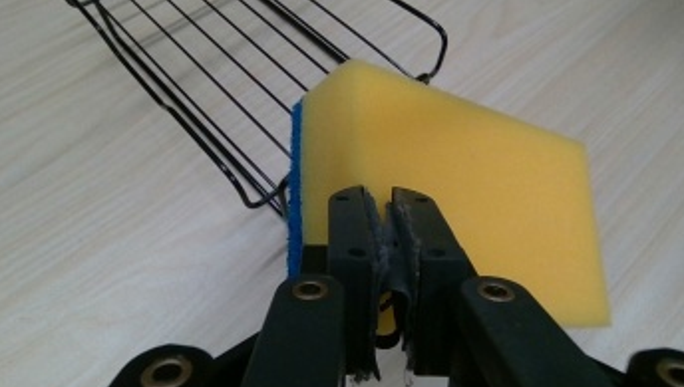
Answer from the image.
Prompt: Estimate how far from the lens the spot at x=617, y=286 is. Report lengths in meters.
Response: 0.232

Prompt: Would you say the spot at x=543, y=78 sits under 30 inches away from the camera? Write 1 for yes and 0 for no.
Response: 1

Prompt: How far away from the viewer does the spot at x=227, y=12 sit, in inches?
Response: 12.8

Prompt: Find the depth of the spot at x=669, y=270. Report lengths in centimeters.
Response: 23.7

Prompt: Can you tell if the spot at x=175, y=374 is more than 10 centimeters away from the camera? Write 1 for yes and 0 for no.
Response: 0

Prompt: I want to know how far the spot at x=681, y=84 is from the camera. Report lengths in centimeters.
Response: 30.2

